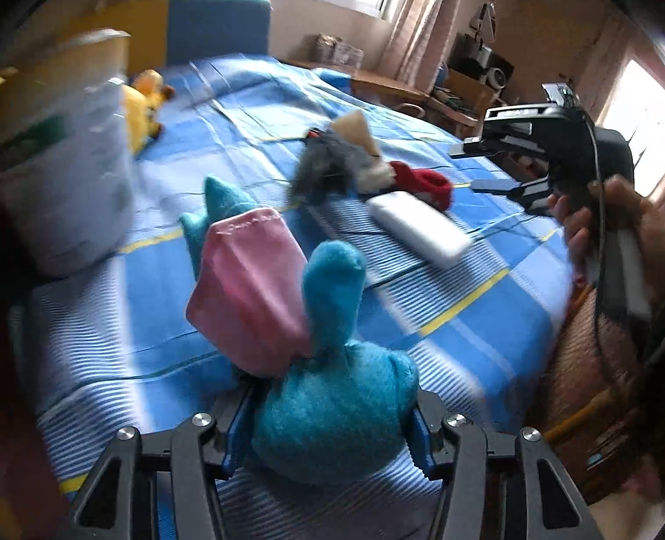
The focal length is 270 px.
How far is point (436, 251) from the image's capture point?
0.219 metres

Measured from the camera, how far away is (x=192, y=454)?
53 millimetres

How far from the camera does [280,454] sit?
0.073m

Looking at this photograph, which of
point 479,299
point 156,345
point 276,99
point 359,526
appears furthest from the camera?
point 276,99

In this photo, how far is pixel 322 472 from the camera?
0.072 m

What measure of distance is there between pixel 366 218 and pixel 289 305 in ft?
0.599

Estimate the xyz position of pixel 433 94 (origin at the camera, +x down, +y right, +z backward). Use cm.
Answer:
(-113.7, 64.0, -136.7)

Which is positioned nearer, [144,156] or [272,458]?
[272,458]

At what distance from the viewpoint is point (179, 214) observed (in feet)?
0.662

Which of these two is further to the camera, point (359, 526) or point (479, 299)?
point (479, 299)

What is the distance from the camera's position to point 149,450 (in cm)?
5.4

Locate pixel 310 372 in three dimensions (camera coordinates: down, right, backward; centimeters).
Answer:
(3.4, -0.7, -8.5)

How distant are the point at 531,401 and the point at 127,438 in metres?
0.249

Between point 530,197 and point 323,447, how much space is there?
0.284 metres

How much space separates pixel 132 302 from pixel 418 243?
0.228 m

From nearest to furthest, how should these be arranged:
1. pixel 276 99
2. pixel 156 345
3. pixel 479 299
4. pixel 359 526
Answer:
pixel 359 526 < pixel 156 345 < pixel 479 299 < pixel 276 99

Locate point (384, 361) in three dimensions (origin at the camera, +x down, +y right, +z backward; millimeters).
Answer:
(31, 18, -86)

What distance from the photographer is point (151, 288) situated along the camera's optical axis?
15.1 cm

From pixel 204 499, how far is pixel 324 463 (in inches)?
1.72

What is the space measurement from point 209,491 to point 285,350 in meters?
0.053

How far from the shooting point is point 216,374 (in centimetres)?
12.6

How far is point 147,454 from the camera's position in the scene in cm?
5.3

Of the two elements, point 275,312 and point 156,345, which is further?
point 156,345
